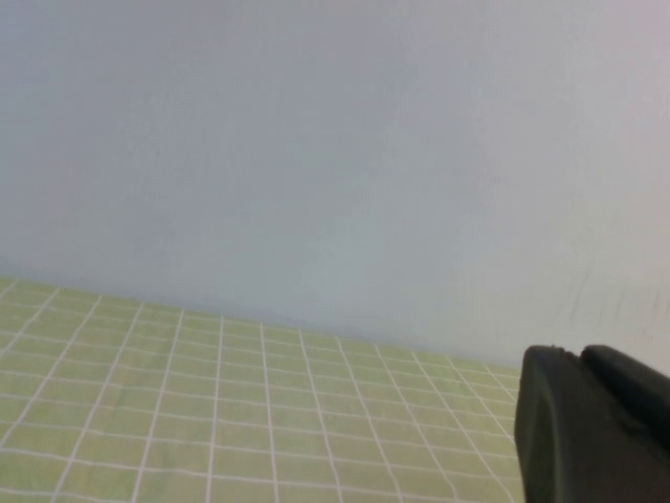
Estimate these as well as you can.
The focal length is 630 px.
The point at (663, 300) — depth?
Answer: 83.1cm.
Point to the wall, then give the depth in cm.
Answer: (314, 137), 73.2cm
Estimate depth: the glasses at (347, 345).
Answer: Glasses not visible.
Which has the lower depth value, the point at (120, 50) or the point at (562, 235)?
Answer: The point at (120, 50).
